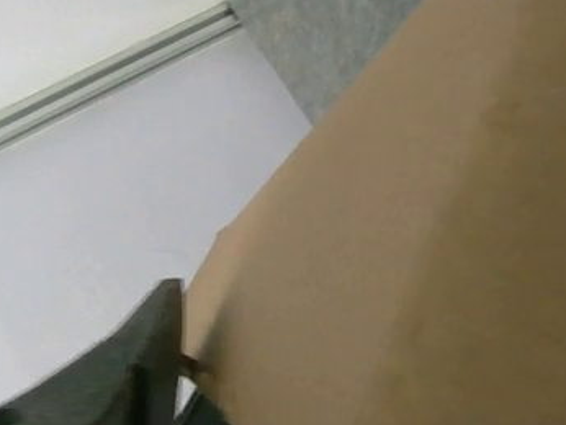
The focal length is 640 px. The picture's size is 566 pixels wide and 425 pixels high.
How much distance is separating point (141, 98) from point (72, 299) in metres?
0.247

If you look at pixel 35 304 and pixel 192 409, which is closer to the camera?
pixel 192 409

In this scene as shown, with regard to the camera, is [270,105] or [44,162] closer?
[44,162]

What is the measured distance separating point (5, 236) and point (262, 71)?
355 millimetres

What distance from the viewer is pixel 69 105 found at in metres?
0.723

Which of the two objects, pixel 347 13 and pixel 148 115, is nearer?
pixel 347 13

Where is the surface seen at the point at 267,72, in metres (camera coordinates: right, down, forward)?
(-0.020, -0.170, 0.779)

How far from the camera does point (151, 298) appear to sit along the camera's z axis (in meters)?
0.132

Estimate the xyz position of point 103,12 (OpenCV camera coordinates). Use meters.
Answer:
(-0.185, -0.207, 0.653)

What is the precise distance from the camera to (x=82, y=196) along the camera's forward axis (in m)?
0.713

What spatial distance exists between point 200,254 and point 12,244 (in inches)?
8.18

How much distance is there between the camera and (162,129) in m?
0.745

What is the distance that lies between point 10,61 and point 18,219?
0.175 meters

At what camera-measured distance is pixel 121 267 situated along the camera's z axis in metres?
0.699

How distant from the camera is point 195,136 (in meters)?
0.749

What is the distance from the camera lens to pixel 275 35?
2.151 ft

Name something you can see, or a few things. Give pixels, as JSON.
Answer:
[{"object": "panel", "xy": [512, 234]}]

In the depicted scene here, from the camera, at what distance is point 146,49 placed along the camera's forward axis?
2.452 feet
